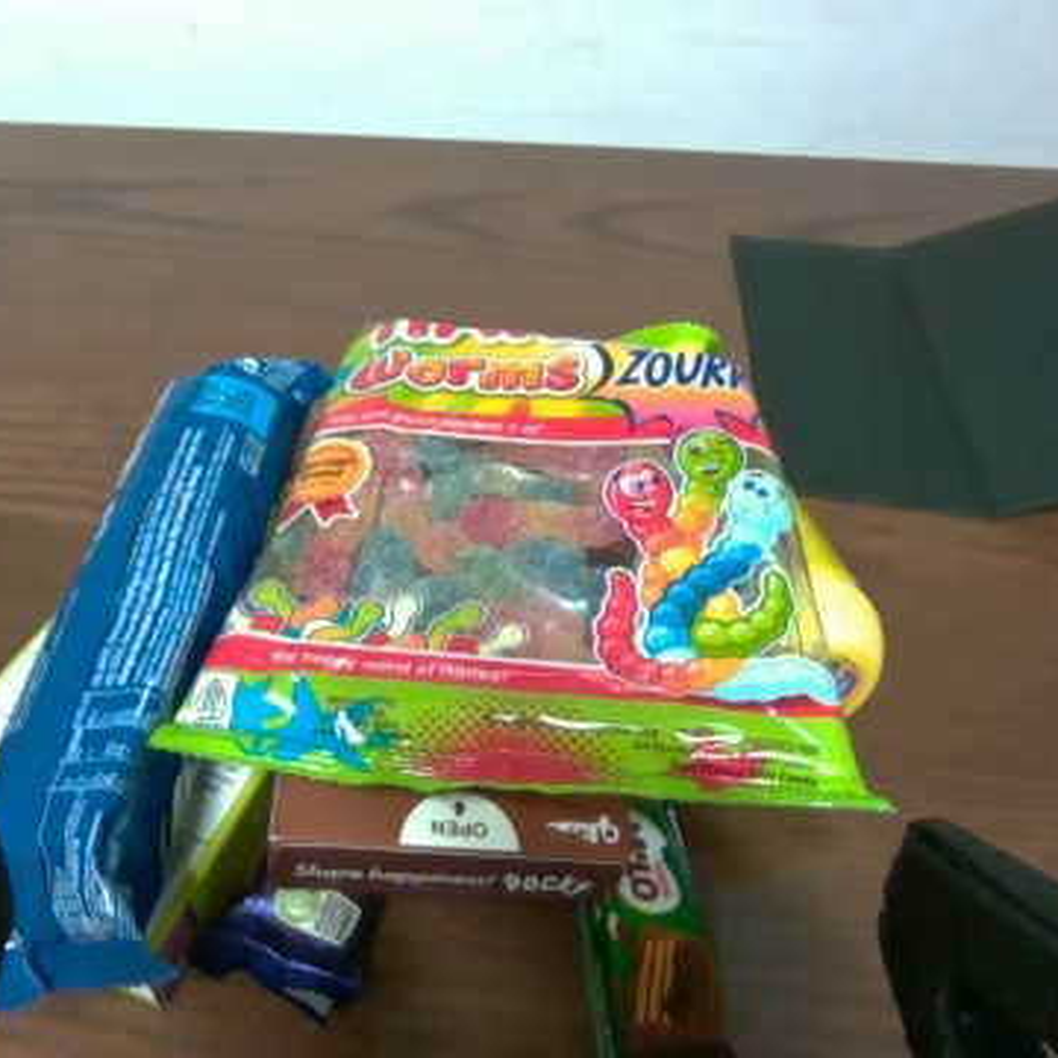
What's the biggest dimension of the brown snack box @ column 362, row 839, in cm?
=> roughly 7.3 centimetres
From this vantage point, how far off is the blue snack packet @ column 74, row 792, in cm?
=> roughly 18.3 centimetres
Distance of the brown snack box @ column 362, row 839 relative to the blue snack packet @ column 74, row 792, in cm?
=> roughly 5.7 centimetres
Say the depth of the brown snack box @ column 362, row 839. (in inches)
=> roughly 7.5 inches
